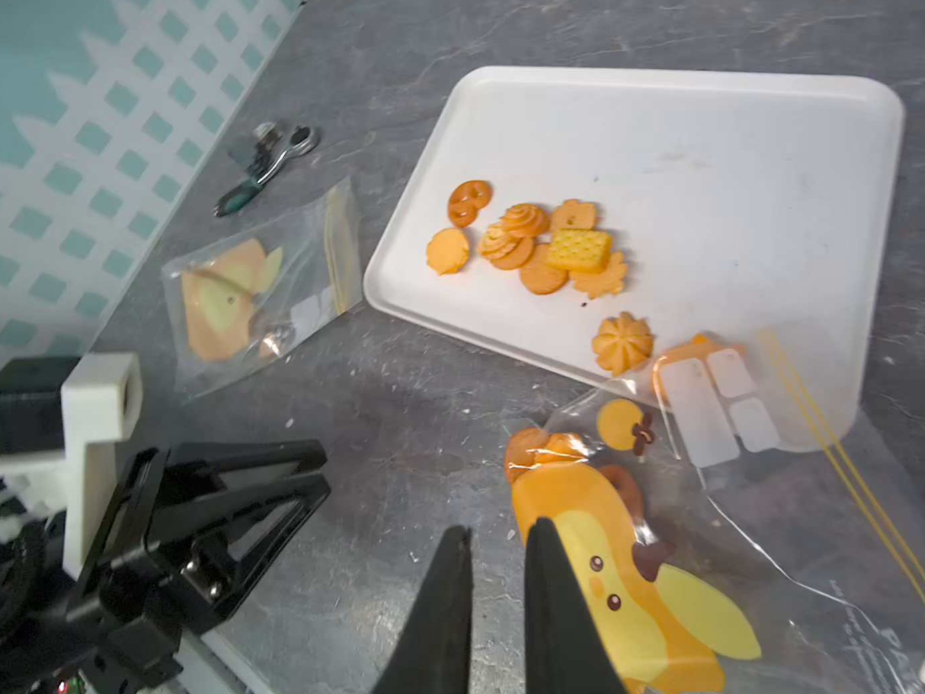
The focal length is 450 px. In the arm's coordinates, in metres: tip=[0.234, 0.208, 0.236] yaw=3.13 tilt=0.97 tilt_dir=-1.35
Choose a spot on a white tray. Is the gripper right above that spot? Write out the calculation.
White tray: at (737, 172)
Where the gripper would land: (602, 556)
Offset right in the picture ≈ 0.128 m
Offset up in the picture ≈ 0.253 m
Picture right, in the arm's axes = (cos(yaw), sin(yaw)) = (cos(3.13), sin(3.13)) = (-1.000, 0.012)
Picture up, in the arm's axes = (-sin(yaw), cos(yaw)) = (-0.012, -1.000)
Move = offset right · picture right + offset up · picture up = 0.128 · (-1.000, 0.012) + 0.253 · (-0.012, -1.000) = (-0.131, -0.251) m
New position = tip + move = (0.234, 0.208) + (-0.131, -0.251) = (0.103, -0.043) m
Distance to move = √((-0.131)² + (-0.251)²) = 0.283 m
Lined up (within 0.02 m)? 0.283 ≥ 0.02, so no
